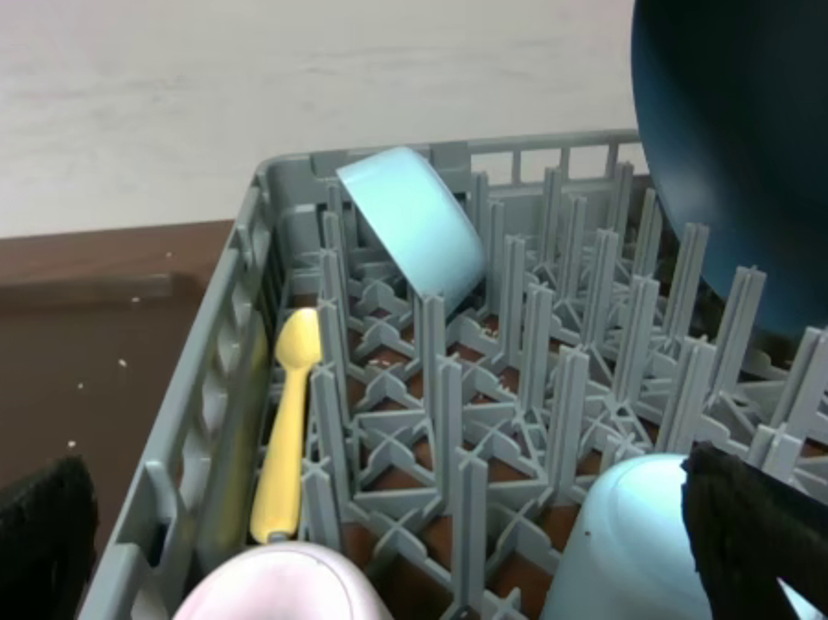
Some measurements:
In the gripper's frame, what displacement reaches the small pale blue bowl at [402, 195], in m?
It's 0.013 m to the right, 0.026 m down and 0.268 m forward.
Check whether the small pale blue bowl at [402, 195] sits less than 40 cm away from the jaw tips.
Yes.
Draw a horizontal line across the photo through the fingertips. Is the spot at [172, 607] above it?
No.
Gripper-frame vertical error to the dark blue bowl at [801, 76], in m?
The up/down move of the end effector in its own frame that lines it up with the dark blue bowl at [801, 76] is 0.043 m up.
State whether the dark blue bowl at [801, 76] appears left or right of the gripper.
My answer: right.
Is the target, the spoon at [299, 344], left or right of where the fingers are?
Left for the spoon at [299, 344].
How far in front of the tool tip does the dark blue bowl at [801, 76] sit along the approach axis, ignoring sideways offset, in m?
Around 0.248 m to go.
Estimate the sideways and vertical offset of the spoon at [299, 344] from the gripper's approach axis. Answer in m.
The alignment correction needed for the spoon at [299, 344] in the gripper's own frame is 0.049 m to the left and 0.114 m down.
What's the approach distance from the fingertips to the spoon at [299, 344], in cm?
That'd be 24.7 cm.
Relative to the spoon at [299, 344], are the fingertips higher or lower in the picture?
In the picture, the fingertips appear lower than the spoon at [299, 344].
